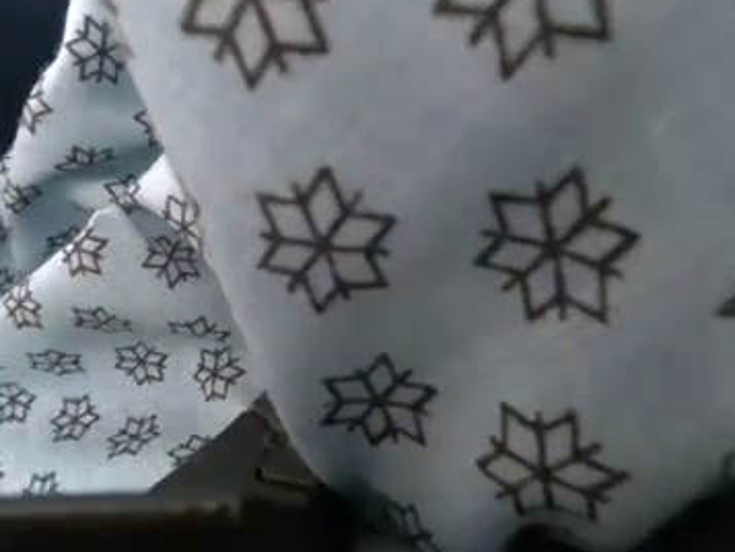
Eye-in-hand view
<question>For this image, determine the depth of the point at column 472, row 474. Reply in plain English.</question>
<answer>Along the camera's viewing axis, the point at column 472, row 474 is 6.5 centimeters out.</answer>
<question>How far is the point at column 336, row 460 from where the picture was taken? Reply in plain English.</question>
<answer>The camera is separated from the point at column 336, row 460 by 6.6 centimeters.</answer>
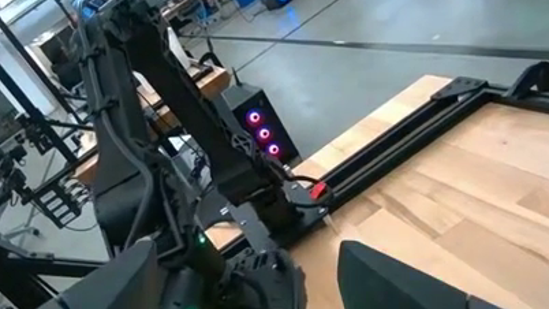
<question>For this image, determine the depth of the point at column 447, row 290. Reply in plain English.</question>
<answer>Along the camera's viewing axis, the point at column 447, row 290 is 8.1 centimeters out.</answer>
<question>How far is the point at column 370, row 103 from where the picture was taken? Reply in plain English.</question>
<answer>The camera is separated from the point at column 370, row 103 by 289.8 centimeters.</answer>
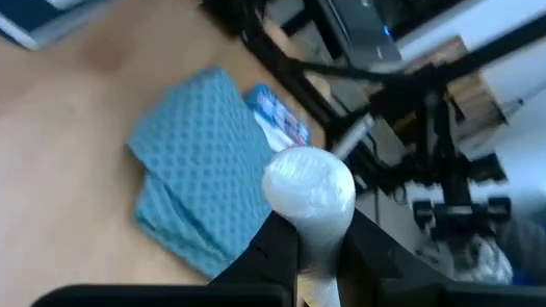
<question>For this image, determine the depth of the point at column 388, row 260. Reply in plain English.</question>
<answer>Along the camera's viewing axis, the point at column 388, row 260 is 6.8 centimeters out.</answer>
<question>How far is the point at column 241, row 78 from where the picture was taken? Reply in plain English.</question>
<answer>The camera is separated from the point at column 241, row 78 by 70.4 centimeters.</answer>
